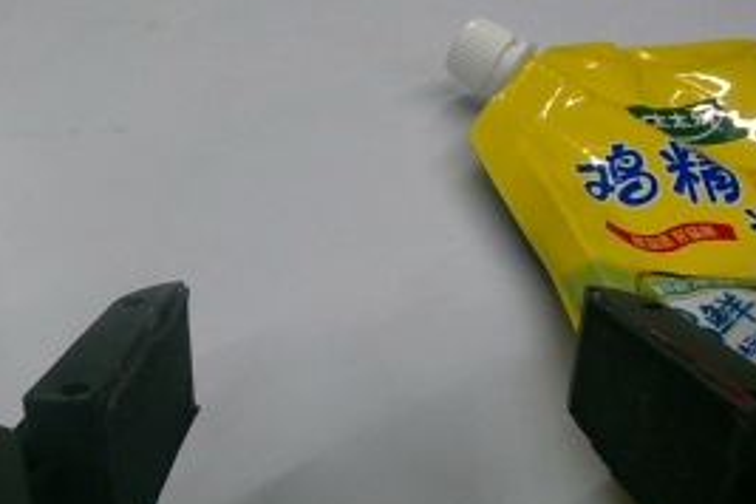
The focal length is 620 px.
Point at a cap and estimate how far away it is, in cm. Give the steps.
Position in the image: (488, 55)
Endpoints: (461, 31), (508, 75)
Apparent size = sqrt((508 - 461)**2 + (75 - 31)**2) = 64 px
True size ~ 2.0 cm
Distance = focal length * true size / apparent size = 620 * 2.0 / 64 = 19.4 cm
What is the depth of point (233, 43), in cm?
23.0
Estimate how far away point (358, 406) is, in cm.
13.0
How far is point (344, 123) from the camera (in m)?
0.20
